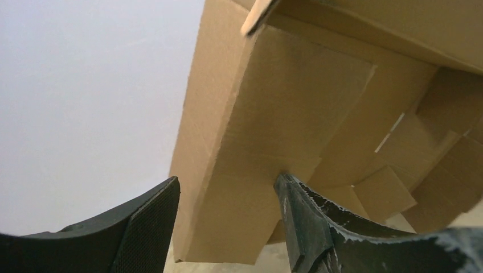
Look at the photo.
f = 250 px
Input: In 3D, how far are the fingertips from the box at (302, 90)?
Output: 0.067 m.
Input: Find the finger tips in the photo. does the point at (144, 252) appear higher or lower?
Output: Lower.
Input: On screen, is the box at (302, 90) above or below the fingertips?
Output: Above.
